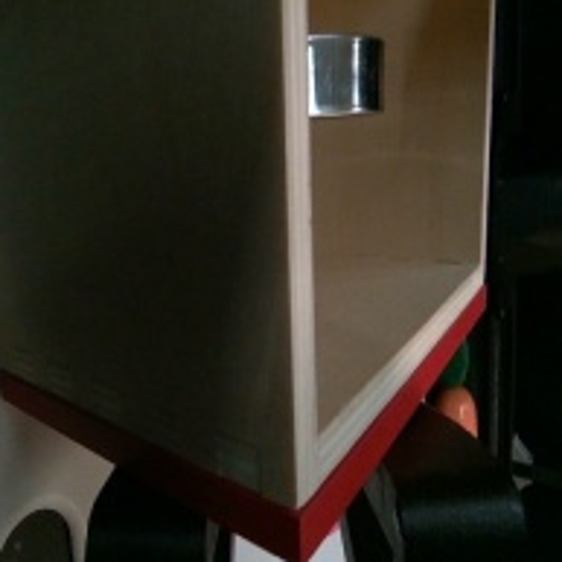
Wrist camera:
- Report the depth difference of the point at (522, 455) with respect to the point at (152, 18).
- 629 mm behind.
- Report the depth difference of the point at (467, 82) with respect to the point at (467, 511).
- 55 mm behind.
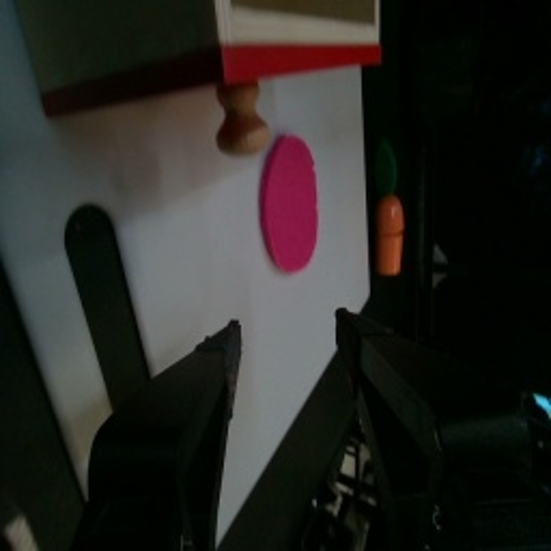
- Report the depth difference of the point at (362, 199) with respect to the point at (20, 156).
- 251 mm behind.
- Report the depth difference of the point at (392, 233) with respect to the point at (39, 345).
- 282 mm behind.
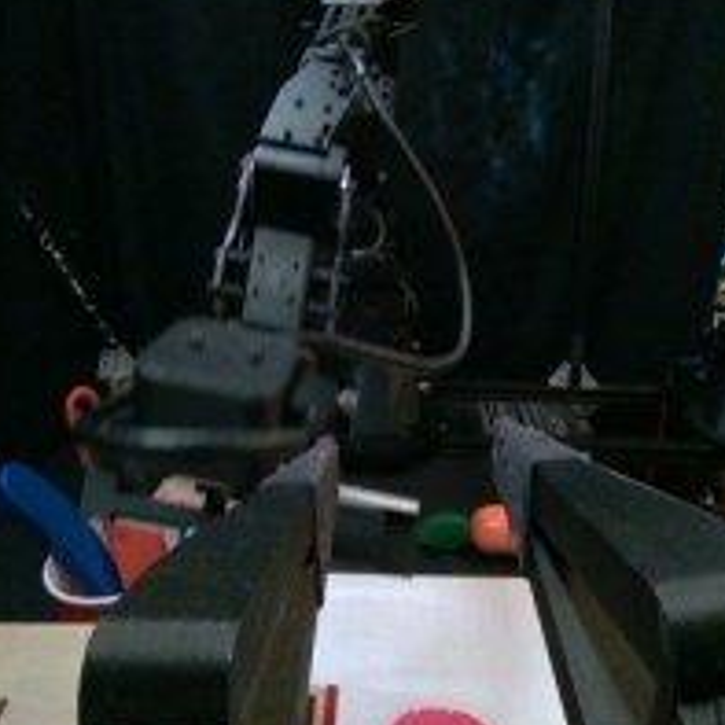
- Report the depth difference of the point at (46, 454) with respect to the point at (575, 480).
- 657 mm behind.
